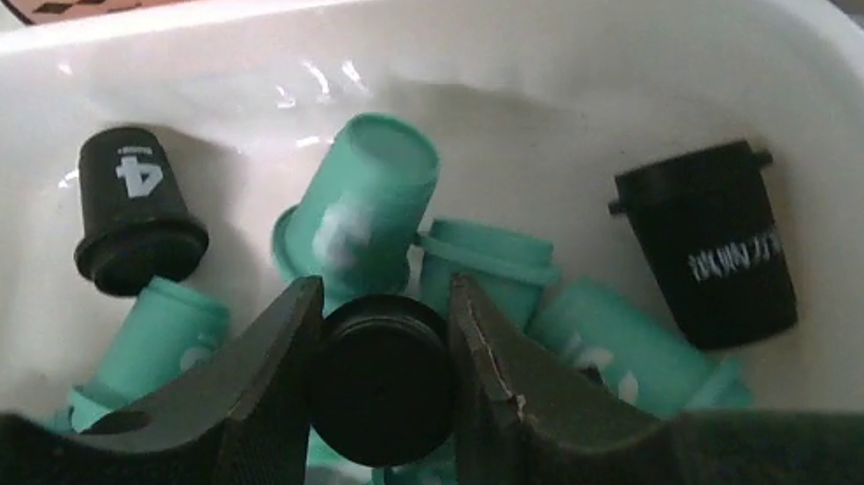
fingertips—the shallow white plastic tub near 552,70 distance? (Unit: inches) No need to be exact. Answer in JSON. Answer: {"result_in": 3}
